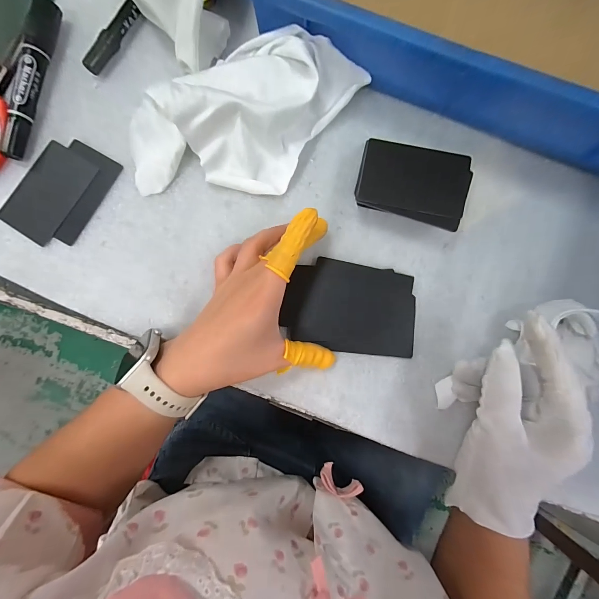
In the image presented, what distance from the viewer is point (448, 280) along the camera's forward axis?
0.26 metres

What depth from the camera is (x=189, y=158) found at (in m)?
0.27

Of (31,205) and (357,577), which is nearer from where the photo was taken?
(357,577)

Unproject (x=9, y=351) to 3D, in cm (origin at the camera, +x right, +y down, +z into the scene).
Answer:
(-96.5, 17.4, 100.2)

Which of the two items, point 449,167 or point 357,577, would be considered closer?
point 357,577

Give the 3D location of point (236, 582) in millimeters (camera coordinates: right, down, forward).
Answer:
(-33, 151, 160)

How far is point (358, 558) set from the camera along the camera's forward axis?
0.730 ft

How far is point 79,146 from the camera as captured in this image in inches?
10.63

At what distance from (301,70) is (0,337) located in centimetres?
130.4

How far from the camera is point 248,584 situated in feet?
0.53

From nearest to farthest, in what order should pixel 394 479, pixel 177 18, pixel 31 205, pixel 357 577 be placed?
1. pixel 357 577
2. pixel 177 18
3. pixel 31 205
4. pixel 394 479

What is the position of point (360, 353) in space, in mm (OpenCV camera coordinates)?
(52, 46, 258)

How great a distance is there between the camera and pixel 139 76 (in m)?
0.28

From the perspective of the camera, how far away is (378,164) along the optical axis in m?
0.25

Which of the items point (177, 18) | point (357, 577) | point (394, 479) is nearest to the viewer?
point (357, 577)

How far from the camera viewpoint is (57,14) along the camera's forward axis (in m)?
0.27

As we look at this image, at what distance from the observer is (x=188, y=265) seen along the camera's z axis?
26.4cm

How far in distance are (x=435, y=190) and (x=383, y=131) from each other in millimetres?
79

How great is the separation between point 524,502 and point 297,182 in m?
0.29

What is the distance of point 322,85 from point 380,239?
5.54 inches

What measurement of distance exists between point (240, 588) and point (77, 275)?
10.22 inches

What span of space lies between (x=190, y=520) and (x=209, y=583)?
5.2 cm

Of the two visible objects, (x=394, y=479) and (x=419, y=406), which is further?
(x=394, y=479)
